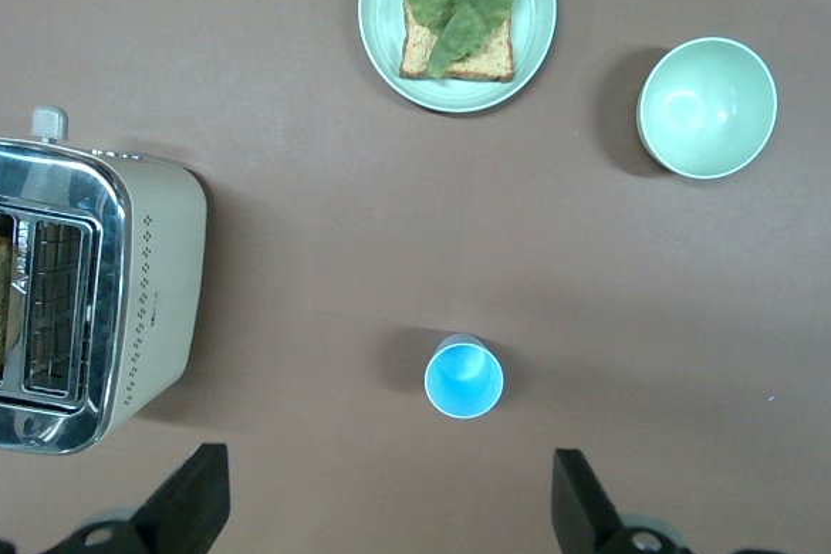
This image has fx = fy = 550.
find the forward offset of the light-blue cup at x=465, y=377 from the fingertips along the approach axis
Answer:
437 mm.
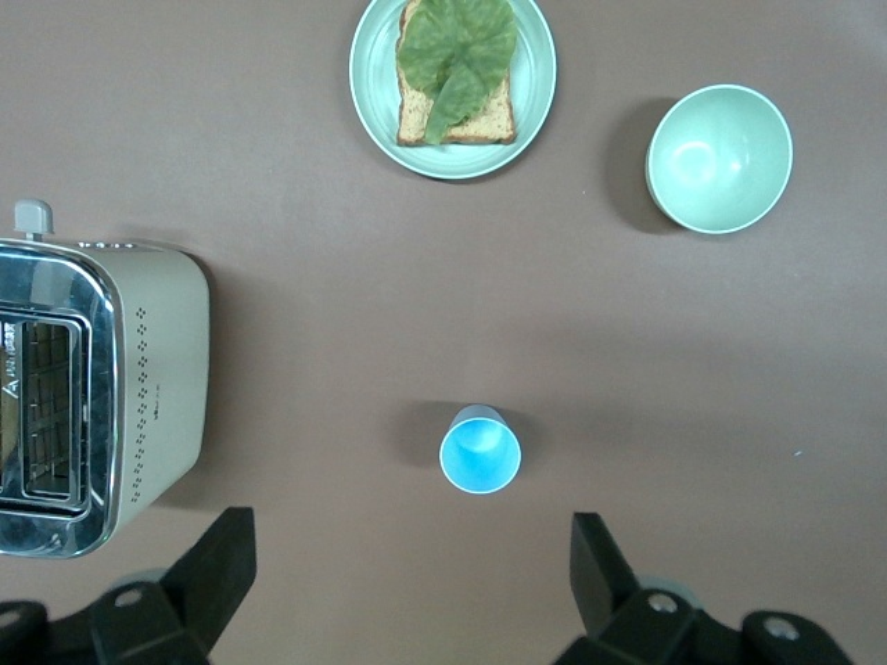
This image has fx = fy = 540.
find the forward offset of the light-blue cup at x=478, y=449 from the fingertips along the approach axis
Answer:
415 mm.
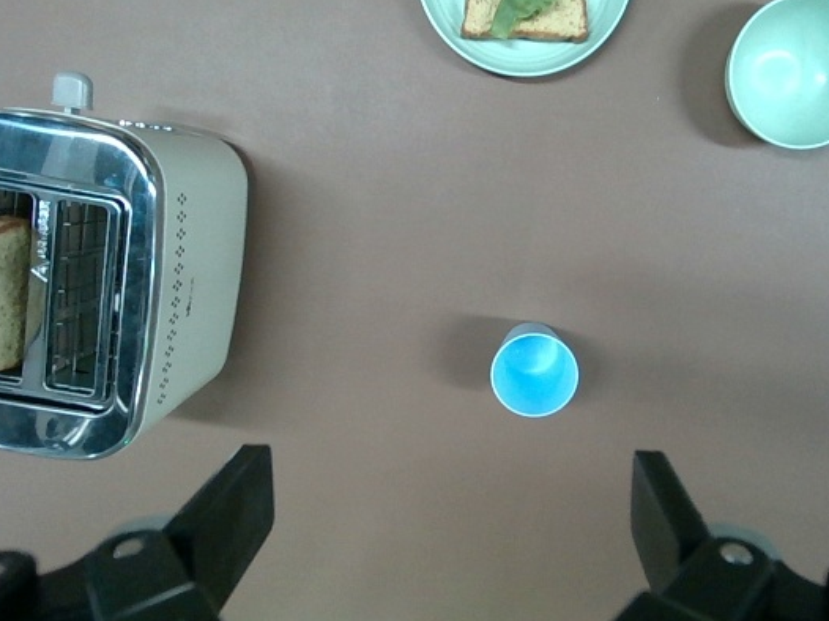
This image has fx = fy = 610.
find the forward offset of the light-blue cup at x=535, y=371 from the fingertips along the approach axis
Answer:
436 mm.
